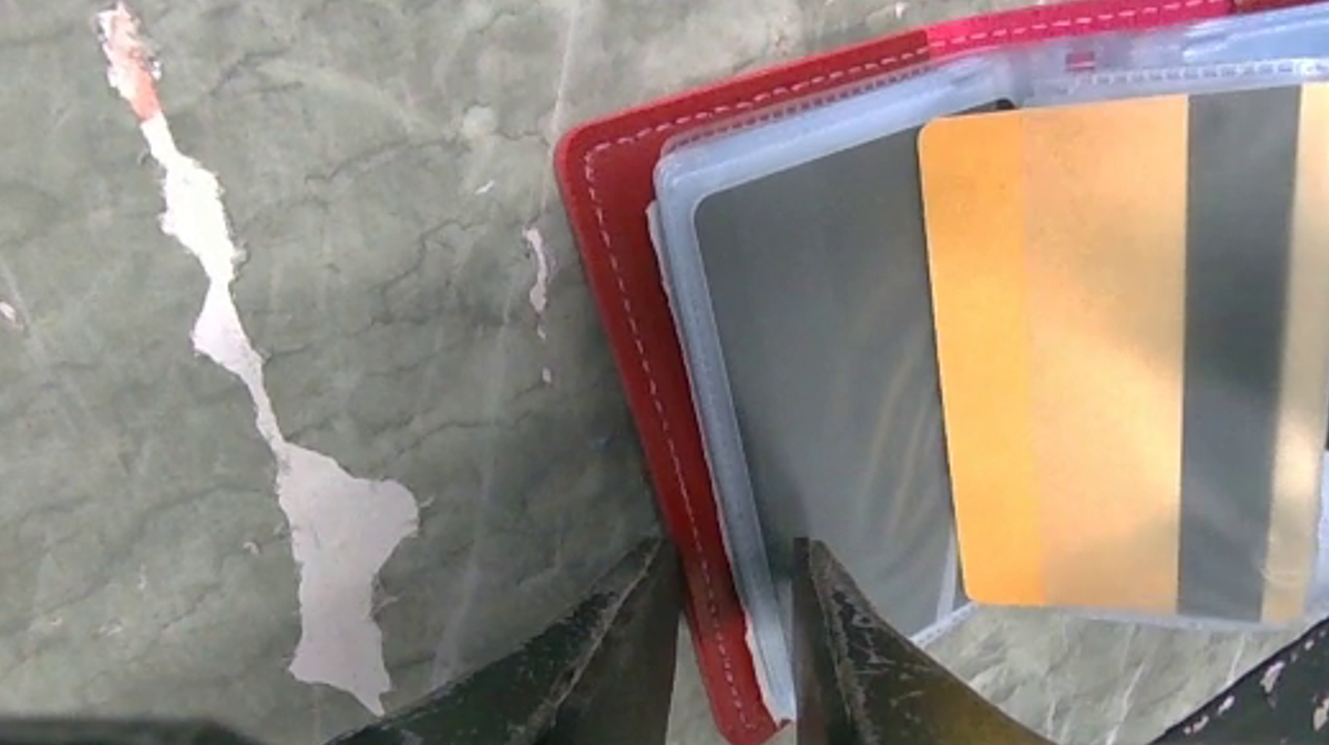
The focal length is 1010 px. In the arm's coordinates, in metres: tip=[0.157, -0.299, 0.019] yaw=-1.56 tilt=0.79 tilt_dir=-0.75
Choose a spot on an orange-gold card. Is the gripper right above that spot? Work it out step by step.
Orange-gold card: at (1140, 254)
Where the gripper would land: (772, 563)
Error right in the picture ≈ 0.037 m
Error up in the picture ≈ 0.047 m
Picture right, in the arm's axes = (cos(yaw), sin(yaw)) = (cos(-1.56), sin(-1.56)) = (0.011, -1.000)
Picture up, in the arm's axes = (-sin(yaw), cos(yaw)) = (1.000, 0.011)
Move = error right × picture right + error up × picture up = 0.037 × (0.011, -1.000) + 0.047 × (1.000, 0.011) = (0.047, -0.036) m
Target = tip + move = (0.157, -0.299) + (0.047, -0.036) = (0.204, -0.335) m
Length of the move = √(0.047² + (-0.036)²) = 0.059 m
Lined up (within 0.02 m)? 0.059 ≥ 0.02, so no
